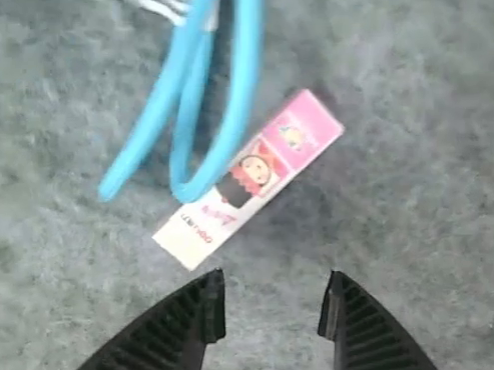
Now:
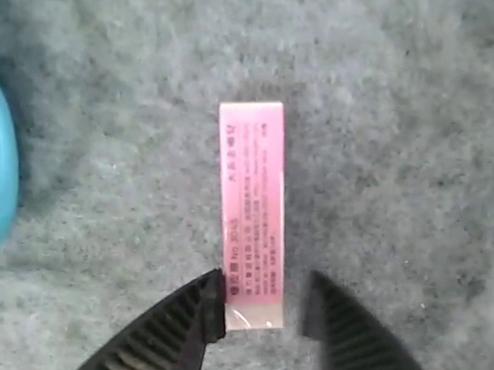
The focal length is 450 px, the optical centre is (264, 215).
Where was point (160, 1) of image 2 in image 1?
out of view
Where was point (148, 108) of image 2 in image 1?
[331, 85]
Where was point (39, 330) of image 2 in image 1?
[155, 249]
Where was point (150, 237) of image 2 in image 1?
[286, 198]
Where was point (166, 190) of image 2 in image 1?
[316, 162]
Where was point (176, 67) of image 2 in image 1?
[370, 57]
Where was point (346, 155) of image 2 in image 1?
[479, 182]
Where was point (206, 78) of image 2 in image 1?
[391, 76]
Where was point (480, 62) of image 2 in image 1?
out of view
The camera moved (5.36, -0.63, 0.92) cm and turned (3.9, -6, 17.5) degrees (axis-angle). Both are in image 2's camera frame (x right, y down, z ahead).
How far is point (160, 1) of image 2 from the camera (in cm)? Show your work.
In image 1: out of view, so can't triangulate
Estimated depth ~ 11.8 cm
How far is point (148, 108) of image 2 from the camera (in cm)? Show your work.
In image 1: (331, 85)
Lens distortion: small
With the camera's turn undone = (331, 85) rotated by (-3.9, 6, -17.5) degrees = (340, 94)
Shift in x = 340 - 148 = 192 px
Pixels from centre = 340 - 264 = 76 px
Depth = (focal length * move right - pixels from centre * move ahead) / shift = (450 * 5.36 - 76 * 0.92) / 192 = (2412 - 69.92) / 192 = 2342.08 / 192 = 12.2 cm
